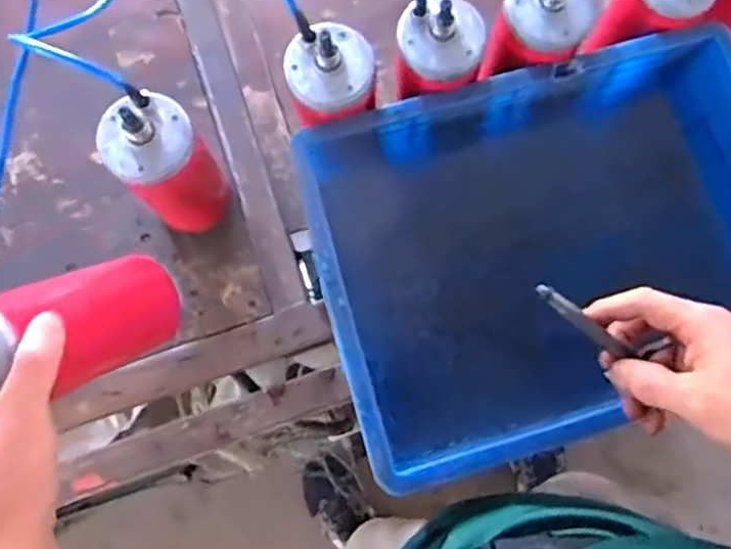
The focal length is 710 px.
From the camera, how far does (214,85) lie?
0.747 metres

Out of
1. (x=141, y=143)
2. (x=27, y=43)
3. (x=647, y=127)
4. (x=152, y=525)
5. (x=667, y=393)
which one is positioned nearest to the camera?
(x=667, y=393)

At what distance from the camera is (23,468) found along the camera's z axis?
424 mm

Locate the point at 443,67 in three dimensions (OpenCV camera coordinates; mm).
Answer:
(64, -170, 567)

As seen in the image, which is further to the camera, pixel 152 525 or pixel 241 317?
pixel 152 525

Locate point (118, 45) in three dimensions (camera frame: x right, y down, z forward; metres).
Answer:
(-0.264, -0.246, 0.754)

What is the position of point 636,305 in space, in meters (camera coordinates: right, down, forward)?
(0.180, 0.020, 0.467)

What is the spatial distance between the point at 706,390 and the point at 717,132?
0.320 metres

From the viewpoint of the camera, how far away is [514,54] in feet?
1.979

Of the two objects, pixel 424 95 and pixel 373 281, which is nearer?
pixel 424 95

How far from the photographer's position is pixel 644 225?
0.753 meters

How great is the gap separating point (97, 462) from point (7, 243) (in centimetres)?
23.3

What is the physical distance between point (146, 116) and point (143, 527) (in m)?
1.056

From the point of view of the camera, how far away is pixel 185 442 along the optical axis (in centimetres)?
68.9

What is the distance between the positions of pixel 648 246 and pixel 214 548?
105.4 cm

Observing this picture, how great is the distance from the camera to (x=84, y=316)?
556mm

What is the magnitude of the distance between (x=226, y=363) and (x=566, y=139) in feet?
1.410

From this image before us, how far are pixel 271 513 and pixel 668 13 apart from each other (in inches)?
47.76

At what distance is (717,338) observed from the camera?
438mm

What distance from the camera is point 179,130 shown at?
22.37 inches

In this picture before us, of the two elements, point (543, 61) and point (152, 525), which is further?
point (152, 525)

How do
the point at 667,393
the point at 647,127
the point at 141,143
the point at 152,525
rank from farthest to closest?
1. the point at 152,525
2. the point at 647,127
3. the point at 141,143
4. the point at 667,393

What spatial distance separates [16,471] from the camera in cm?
42.1
